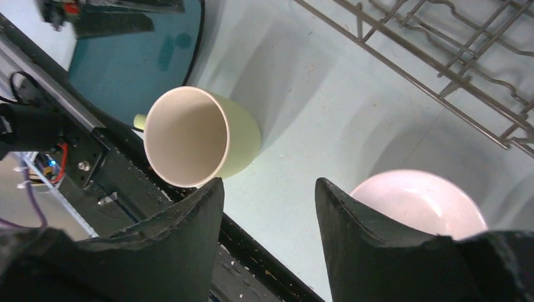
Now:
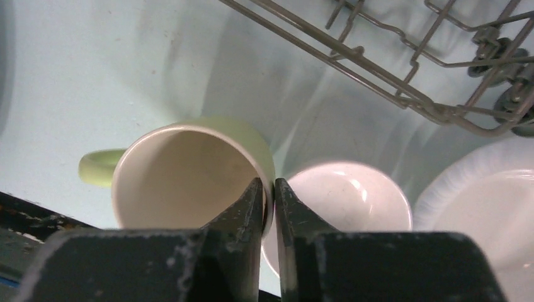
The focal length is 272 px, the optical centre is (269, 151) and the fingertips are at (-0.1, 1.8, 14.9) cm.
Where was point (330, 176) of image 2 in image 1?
[403, 193]
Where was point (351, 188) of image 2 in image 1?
[430, 212]
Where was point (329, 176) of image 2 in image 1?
[402, 193]
